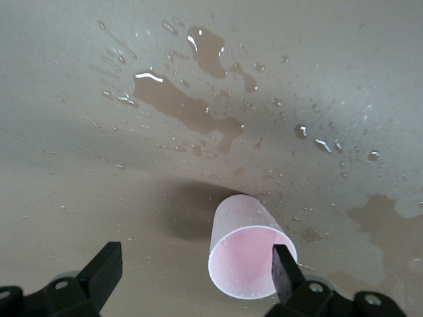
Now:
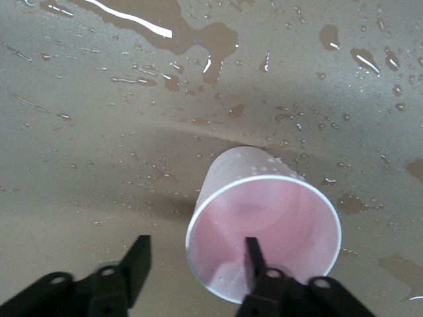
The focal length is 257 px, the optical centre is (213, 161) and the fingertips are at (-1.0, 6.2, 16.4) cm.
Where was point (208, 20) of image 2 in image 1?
[225, 115]
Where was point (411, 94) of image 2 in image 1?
[350, 168]
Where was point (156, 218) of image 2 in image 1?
[175, 238]
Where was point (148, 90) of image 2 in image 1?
[181, 154]
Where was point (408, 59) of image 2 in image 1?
[348, 147]
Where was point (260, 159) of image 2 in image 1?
[253, 210]
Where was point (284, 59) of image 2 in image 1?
[271, 141]
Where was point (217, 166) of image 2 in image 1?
[225, 210]
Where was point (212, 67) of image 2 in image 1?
[225, 143]
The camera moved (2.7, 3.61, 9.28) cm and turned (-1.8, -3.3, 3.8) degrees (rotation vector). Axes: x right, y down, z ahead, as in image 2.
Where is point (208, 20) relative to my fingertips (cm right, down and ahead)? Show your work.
Match in image 1: (225, 115)
Lens distortion: small
Without the rotation = (225, 115) rotated by (1.8, 3.3, -3.8) degrees = (237, 105)
Parallax in y = 105 − 20 = 85 px
Pixels from centre = 105 − 161 = -56 px
Depth = (focal length × move down − pixels from centre × move ahead) ÷ parallax = (257 × 3.61 − (-56) × 9.28) ÷ 85 = (927.77 − (-519.68)) ÷ 85 = 1447.45 ÷ 85 = 17.0 cm
Right of the camera = (x − centre x) × depth ÷ focal length = (208 − 213) × 17.0 ÷ 257 = -0.3 cm
Down from the camera = (y − centre y) × depth ÷ focal length = (20 − 161) × 17.0 ÷ 257 = -9.3 cm
Offset = (right, down, depth) − fingertips = (-0.3, -9.3, 17.0) − (-1.0, 6.2, 16.4) = (0.7, -15.5, 0.6) cm
Between the fingers? no
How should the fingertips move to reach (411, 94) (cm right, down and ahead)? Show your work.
Match in image 1: (350, 168)
Lens distortion: small
Without the rotation = (350, 168) rotated by (1.8, 3.3, -3.8) degrees = (370, 150)
Parallax in y = 150 − 94 = 56 px
Pixels from centre = 150 − 161 = -11 px
Depth = (focal length × move down − pixels from centre × move ahead) ÷ parallax = (257 × 3.61 − (-11) × 9.28) ÷ 56 = (927.77 − (-102.08)) ÷ 56 = 1029.85 ÷ 56 = 18.4 cm
Right of the camera = (x − centre x) × depth ÷ focal length = (411 − 213) × 18.4 ÷ 257 = 14.2 cm
Down from the camera = (y − centre y) × depth ÷ focal length = (94 − 161) × 18.4 ÷ 257 = -4.8 cm
Offset = (right, down, depth) − fingertips = (14.2, -4.8, 18.4) − (-1.0, 6.2, 16.4) = (15.2, -11.0, 2.0) cm
Between the fingers? no
